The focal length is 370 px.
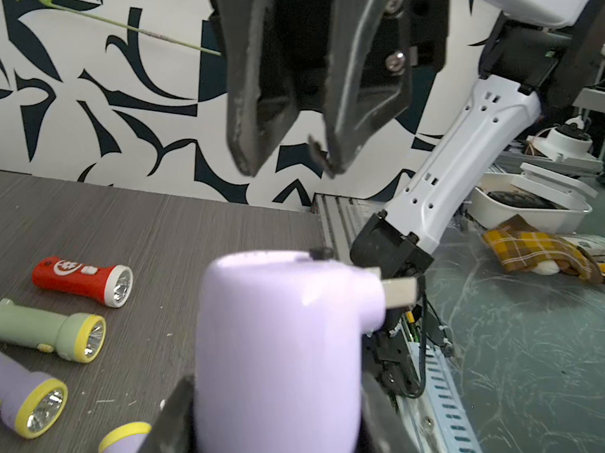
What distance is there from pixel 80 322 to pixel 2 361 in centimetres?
7.0

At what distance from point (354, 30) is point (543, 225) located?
80.4 centimetres

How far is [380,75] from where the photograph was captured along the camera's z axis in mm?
145

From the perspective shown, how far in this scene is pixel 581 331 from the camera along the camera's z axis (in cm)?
61.7

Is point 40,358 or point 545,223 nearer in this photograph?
point 40,358

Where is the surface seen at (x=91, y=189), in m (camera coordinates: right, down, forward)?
(-0.393, -0.065, 0.645)

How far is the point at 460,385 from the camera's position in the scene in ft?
1.611

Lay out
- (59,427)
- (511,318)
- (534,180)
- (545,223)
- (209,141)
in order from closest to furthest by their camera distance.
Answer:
(59,427) < (511,318) < (209,141) < (545,223) < (534,180)

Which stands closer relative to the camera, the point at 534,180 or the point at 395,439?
the point at 395,439

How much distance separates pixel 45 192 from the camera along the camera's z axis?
609mm

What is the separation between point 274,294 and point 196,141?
689 mm

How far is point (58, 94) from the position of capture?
619 mm

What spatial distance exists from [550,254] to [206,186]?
0.646 meters

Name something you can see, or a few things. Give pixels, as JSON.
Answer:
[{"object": "flashlight", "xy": [280, 356]}, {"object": "plug", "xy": [397, 291]}]

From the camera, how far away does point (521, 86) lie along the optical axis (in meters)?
0.393

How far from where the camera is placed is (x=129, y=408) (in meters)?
0.374

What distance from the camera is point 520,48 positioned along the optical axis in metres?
0.383

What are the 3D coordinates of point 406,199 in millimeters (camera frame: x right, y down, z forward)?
(118, -32, 434)
